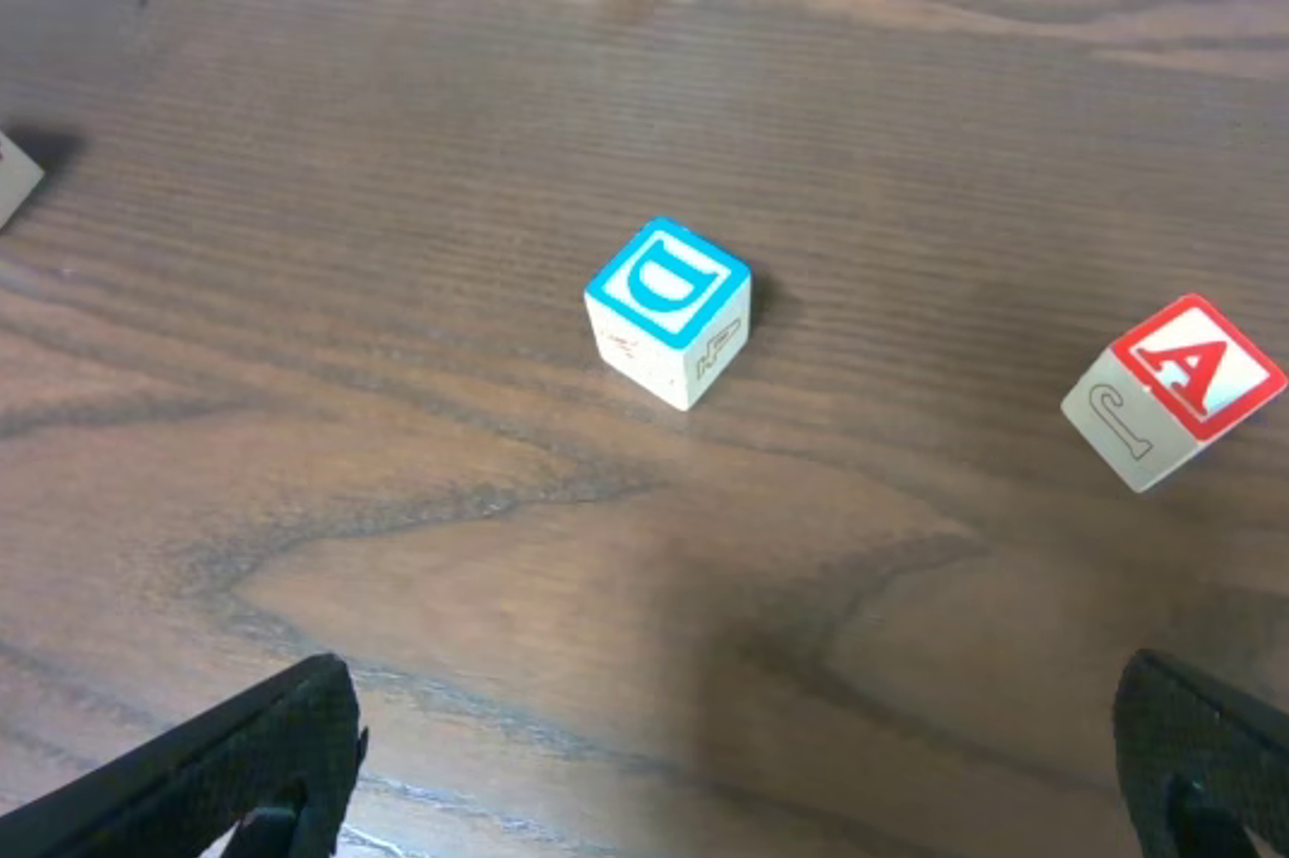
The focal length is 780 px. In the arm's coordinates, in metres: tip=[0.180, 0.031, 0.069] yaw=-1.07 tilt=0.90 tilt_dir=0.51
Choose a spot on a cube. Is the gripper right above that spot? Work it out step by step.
Cube: at (6, 176)
Going straight down, the gripper lands at: (727, 764)
Error right in the picture ≈ -0.212 m
Error up in the picture ≈ 0.155 m
Picture right, in the arm's axes = (cos(yaw), sin(yaw)) = (cos(-1.07), sin(-1.07)) = (0.480, -0.877)
Picture up, in the arm's axes = (-sin(yaw), cos(yaw)) = (0.877, 0.480)
Move = error right × picture right + error up × picture up = -0.212 × (0.480, -0.877) + 0.155 × (0.877, 0.480) = (0.034, 0.260) m
Goal = tip + move = (0.180, 0.031) + (0.034, 0.260) = (0.214, 0.291) m
Length of the move = √(0.034² + 0.260²) = 0.262 m
Lined up (within 0.02 m)? 0.262 ≥ 0.02, so no
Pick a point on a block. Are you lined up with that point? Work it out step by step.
Block: at (1181, 376)
Going straight down, the gripper lands at: (727, 764)
Error right in the picture ≈ 0.101 m
Error up in the picture ≈ 0.078 m
Picture right, in the arm's axes = (cos(yaw), sin(yaw)) = (cos(-1.07), sin(-1.07)) = (0.480, -0.877)
Picture up, in the arm's axes = (-sin(yaw), cos(yaw)) = (0.877, 0.480)
Move = error right × picture right + error up × picture up = 0.101 × (0.480, -0.877) + 0.078 × (0.877, 0.480) = (0.117, -0.051) m
Goal = tip + move = (0.180, 0.031) + (0.117, -0.051) = (0.297, -0.020) m
Length of the move = √(0.117² + (-0.051)²) = 0.128 m
Lined up (within 0.02 m)? 0.128 ≥ 0.02, so no
